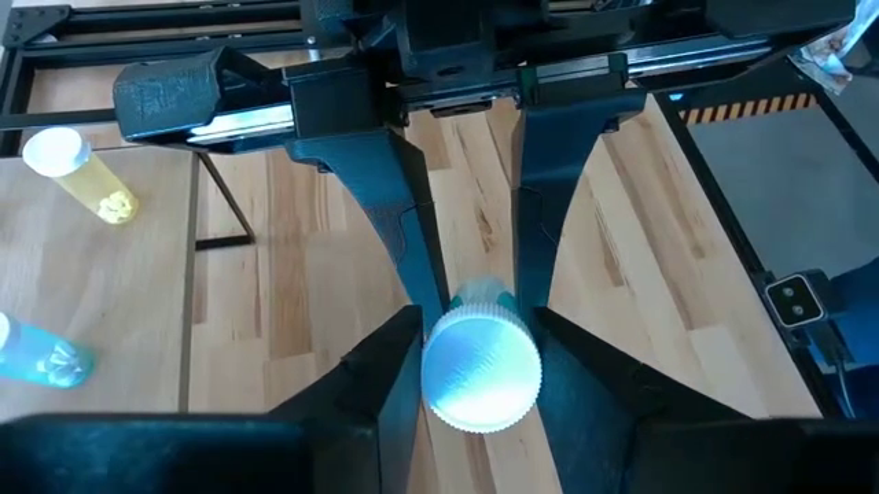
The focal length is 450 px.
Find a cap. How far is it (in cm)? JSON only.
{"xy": [481, 361], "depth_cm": 8.7}
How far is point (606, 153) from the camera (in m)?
0.518
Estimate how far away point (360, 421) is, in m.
0.056
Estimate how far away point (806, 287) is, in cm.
40.6
